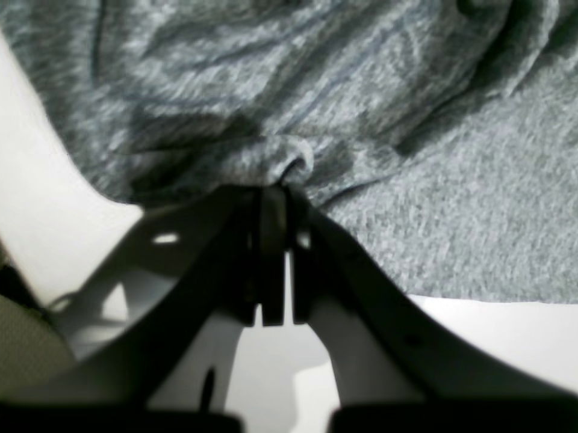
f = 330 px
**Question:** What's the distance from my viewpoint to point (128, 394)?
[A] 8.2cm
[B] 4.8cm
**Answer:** [B]

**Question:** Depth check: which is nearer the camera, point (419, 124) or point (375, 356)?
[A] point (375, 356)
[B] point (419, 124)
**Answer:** [A]

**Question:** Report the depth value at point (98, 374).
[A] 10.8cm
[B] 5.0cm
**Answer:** [B]

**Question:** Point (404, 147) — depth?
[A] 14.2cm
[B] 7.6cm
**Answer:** [A]

